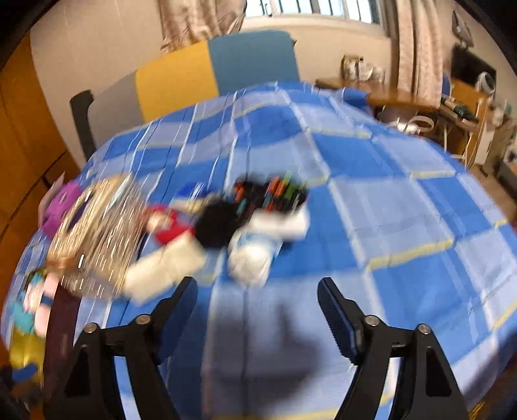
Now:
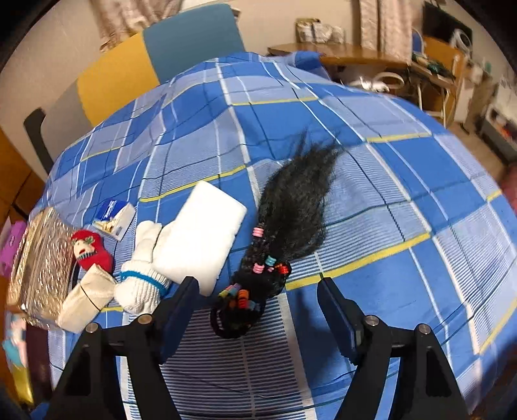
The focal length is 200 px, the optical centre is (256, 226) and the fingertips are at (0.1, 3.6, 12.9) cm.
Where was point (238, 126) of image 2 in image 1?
[315, 146]
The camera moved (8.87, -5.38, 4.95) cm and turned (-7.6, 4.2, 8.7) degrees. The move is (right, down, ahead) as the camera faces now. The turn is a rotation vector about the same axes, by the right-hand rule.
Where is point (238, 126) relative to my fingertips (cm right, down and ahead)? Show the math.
Match in image 1: (315, 146)
Lens distortion: too large to triangulate
Depth by eye ≈ 29.6 cm
Right of the camera ≈ -3.0 cm
Down from the camera ≈ -16.4 cm
From the fingertips = (right, down, depth) − fingertips = (-3.0, -16.4, 29.6) − (0.1, 3.6, 12.9) = (-3.1, -20.0, 16.7) cm
Would closing now pinch that exact spot? no
